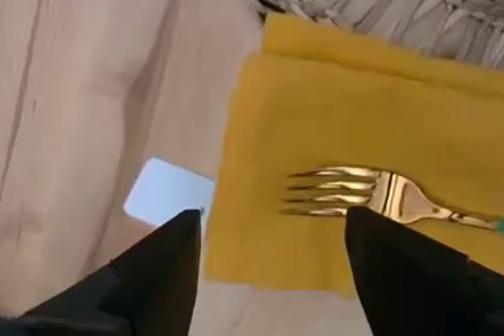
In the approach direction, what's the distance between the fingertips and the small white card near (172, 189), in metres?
about 0.126 metres
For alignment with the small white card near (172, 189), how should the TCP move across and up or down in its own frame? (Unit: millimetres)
left: 49 millimetres and down: 49 millimetres
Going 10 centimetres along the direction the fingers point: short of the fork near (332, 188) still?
no
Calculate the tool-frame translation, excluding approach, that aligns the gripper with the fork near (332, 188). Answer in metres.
right: 0.033 metres and down: 0.028 metres
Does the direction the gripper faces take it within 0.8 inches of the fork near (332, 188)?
no
